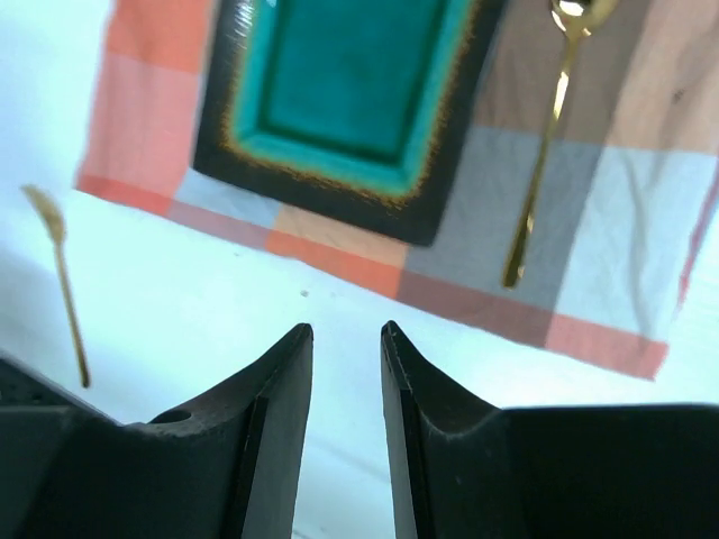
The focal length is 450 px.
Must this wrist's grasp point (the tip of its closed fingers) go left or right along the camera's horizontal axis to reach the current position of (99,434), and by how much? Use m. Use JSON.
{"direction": "left", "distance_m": 0.017}

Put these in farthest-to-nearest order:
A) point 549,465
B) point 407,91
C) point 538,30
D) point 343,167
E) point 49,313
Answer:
point 49,313 > point 343,167 > point 407,91 > point 538,30 > point 549,465

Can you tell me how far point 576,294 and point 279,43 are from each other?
0.266 meters

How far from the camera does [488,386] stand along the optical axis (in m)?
0.303

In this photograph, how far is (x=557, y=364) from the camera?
284 mm

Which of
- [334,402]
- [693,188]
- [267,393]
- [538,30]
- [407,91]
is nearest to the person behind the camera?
[267,393]

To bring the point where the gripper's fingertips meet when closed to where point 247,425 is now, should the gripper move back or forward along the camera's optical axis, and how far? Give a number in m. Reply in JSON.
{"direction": "back", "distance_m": 0.078}

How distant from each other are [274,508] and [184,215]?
1.077ft

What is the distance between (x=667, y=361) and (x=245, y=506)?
278 millimetres

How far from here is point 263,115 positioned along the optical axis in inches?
13.00

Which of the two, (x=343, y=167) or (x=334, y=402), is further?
(x=334, y=402)

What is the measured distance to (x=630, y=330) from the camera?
0.255 metres

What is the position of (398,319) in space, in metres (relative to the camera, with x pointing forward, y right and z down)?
(0.322, 0.027, 0.034)

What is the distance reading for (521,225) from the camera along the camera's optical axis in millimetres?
276

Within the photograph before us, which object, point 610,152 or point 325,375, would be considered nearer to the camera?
point 610,152

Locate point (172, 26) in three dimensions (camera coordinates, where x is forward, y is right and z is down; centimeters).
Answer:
(35.3, -15.2, -19.8)

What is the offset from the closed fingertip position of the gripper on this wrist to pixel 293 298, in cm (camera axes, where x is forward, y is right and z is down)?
(20.3, -4.8, 0.1)

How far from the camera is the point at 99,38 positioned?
0.395m

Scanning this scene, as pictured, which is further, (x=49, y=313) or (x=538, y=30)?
(x=49, y=313)

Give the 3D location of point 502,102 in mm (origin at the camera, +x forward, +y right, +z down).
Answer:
(272, 87, -105)

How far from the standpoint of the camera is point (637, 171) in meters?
0.244

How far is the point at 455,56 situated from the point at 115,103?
287mm

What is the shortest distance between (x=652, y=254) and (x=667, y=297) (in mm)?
25

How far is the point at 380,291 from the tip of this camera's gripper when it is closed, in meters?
0.165

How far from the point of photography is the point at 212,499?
5.7 cm

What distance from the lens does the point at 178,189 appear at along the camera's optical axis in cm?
37.0

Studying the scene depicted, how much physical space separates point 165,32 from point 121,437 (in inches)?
15.88
